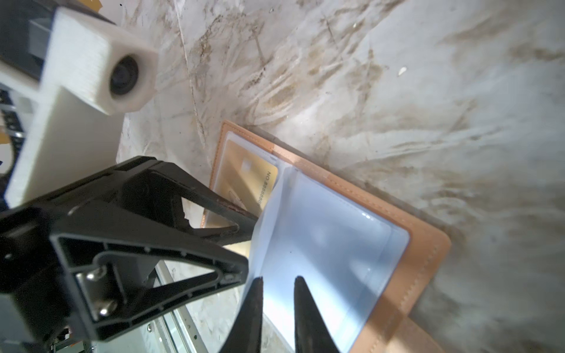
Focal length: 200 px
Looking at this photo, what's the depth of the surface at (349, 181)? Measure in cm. 10.8
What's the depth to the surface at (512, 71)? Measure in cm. 7.1
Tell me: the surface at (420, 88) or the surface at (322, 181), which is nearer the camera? surface at (420, 88)
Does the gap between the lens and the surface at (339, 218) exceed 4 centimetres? yep
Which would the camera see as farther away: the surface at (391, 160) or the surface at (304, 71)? surface at (304, 71)
